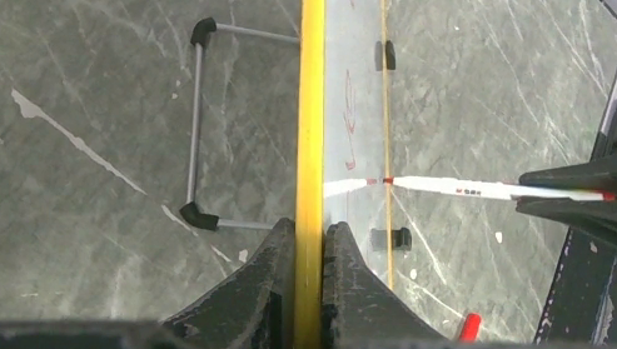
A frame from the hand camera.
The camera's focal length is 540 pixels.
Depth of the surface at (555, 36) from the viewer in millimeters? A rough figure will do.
623
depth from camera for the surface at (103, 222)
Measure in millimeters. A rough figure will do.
337
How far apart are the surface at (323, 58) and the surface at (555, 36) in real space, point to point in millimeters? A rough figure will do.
585
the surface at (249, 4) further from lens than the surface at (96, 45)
Yes
